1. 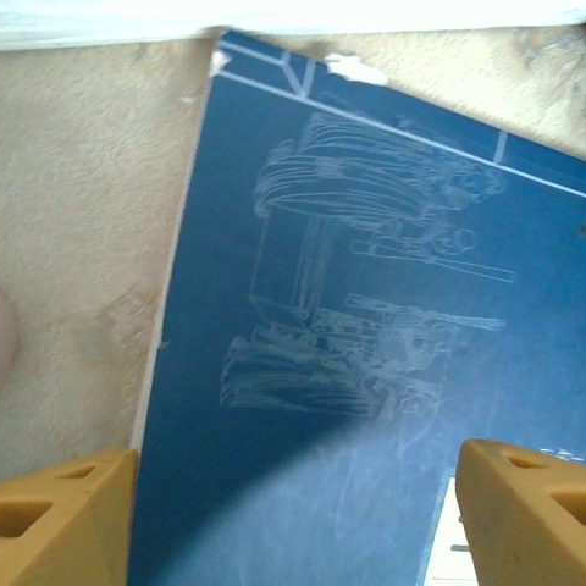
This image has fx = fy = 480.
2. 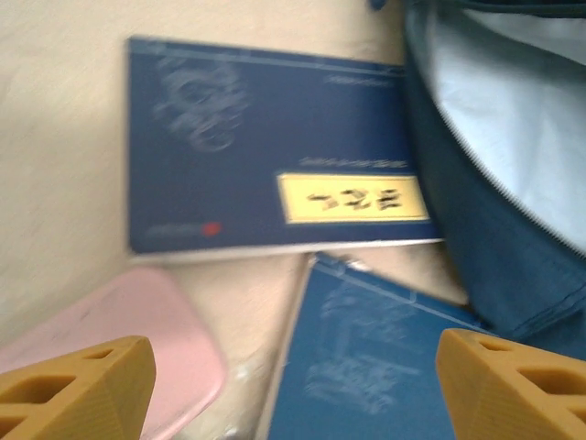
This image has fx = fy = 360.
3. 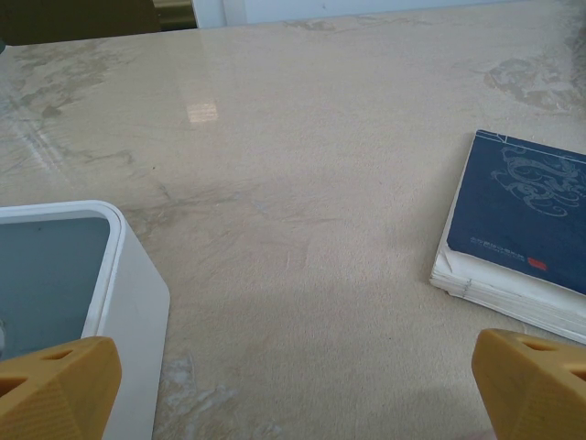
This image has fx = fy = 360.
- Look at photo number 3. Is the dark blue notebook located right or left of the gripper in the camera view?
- Right.
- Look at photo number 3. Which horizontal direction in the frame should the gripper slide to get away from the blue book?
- Left.
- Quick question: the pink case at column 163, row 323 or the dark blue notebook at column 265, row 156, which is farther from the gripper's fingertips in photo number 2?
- The dark blue notebook.
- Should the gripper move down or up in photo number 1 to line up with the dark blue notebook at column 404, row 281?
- Up.
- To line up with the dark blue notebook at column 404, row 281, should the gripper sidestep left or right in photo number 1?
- Right.
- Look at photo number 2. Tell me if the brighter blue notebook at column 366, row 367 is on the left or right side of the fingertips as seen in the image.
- Right.
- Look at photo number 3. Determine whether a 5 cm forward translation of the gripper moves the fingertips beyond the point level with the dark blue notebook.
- No.
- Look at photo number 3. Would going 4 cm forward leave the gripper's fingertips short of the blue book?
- Yes.
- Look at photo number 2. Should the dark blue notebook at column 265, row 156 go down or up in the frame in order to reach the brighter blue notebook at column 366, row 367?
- Down.
